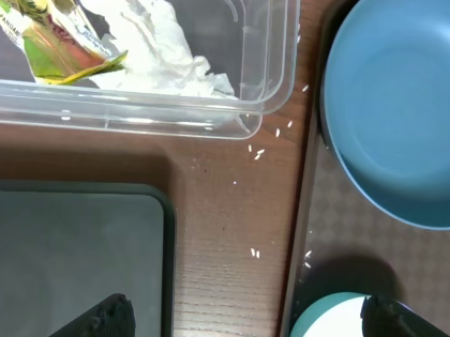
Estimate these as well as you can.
Prompt: Would you say the white tissue @ (163,71) is less than 40 centimetres from the gripper's fingertips? Return a boolean.
Response: true

